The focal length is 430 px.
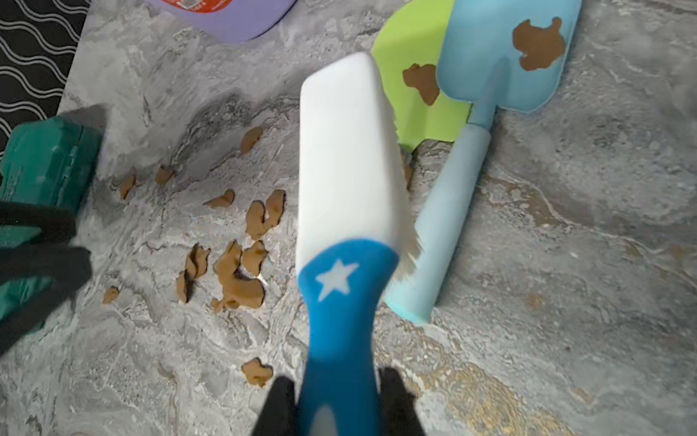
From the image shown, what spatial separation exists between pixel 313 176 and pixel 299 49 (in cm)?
24.7

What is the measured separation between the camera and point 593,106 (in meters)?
0.217

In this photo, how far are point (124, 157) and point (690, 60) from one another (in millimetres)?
518

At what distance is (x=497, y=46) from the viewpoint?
24.0 cm

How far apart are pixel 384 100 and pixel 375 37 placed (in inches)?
7.05

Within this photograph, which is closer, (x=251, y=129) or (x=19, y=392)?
(x=251, y=129)

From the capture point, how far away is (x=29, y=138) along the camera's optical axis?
539 mm

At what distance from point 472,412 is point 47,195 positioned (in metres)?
0.508

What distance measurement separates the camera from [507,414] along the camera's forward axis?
0.711 ft

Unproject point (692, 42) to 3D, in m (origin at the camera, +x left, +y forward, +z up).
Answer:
(-0.162, 0.197, 0.078)

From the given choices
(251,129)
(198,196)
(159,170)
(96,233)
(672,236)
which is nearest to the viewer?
(672,236)

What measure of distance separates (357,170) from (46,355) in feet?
1.695

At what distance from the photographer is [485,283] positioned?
9.18 inches

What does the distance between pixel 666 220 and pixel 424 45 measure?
0.162 meters

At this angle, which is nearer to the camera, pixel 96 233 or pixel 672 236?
pixel 672 236

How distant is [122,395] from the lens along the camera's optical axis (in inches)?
15.47

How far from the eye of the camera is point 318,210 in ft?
0.435

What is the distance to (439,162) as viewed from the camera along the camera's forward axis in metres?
0.262

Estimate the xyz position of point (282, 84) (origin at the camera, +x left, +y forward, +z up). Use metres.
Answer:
(0.059, 0.357, 0.110)

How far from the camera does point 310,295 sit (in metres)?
0.113

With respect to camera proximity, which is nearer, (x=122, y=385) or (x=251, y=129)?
(x=251, y=129)

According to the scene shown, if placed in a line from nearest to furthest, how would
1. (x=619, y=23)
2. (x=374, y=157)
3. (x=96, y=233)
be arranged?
(x=374, y=157), (x=619, y=23), (x=96, y=233)

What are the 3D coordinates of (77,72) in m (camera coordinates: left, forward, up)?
(0.439, 0.650, 0.221)
